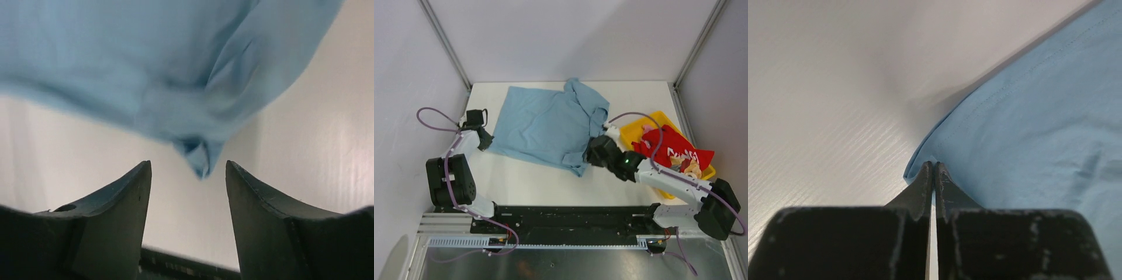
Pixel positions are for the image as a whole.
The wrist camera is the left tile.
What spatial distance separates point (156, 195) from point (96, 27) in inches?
9.75

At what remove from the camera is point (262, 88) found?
23.9cm

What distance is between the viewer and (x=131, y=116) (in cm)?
30.9

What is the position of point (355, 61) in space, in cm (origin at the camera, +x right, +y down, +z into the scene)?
(15.0, -7.3, 20.5)

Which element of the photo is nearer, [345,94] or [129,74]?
[345,94]

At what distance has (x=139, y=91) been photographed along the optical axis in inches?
11.78

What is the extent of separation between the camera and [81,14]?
324 mm

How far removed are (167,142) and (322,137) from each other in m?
0.172

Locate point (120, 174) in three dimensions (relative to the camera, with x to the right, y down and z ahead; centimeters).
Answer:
(-9.9, 4.7, 32.8)

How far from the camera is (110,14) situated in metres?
0.304

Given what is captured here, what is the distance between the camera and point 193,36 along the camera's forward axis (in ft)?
0.861

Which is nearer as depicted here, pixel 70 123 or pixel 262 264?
pixel 262 264

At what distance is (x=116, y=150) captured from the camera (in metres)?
0.326

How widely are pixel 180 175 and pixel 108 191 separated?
0.196 meters

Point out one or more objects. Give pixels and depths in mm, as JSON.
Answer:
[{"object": "blue shirt", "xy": [175, 70], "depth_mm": 276}]

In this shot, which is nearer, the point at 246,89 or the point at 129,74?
the point at 246,89

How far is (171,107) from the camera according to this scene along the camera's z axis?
0.930 ft

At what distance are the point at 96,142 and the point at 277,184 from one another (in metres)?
0.256
